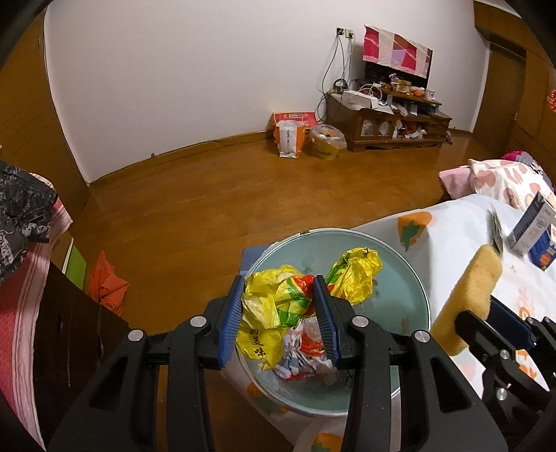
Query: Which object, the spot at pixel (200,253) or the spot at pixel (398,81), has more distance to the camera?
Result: the spot at pixel (398,81)
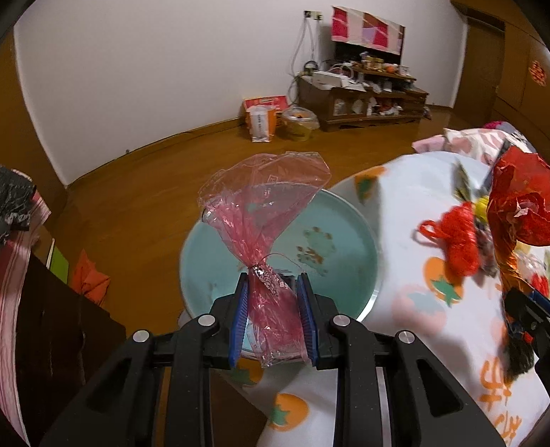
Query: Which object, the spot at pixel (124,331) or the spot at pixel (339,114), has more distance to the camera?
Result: the spot at pixel (339,114)
